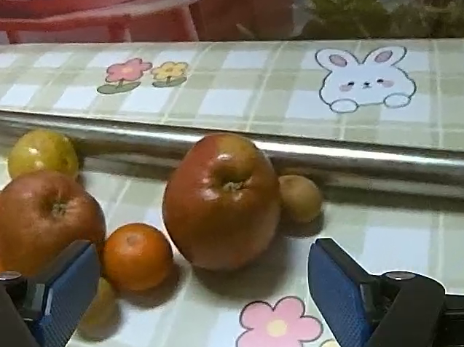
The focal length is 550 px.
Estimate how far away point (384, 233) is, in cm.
29.7
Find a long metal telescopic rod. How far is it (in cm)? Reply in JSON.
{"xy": [373, 156], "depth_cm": 30.8}
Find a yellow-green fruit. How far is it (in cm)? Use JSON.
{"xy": [44, 154], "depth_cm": 35.1}
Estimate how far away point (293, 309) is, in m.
0.27
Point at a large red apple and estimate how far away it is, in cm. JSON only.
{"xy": [221, 211], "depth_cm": 26.5}
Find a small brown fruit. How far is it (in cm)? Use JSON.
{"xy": [300, 196], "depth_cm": 30.5}
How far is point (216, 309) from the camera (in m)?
0.28
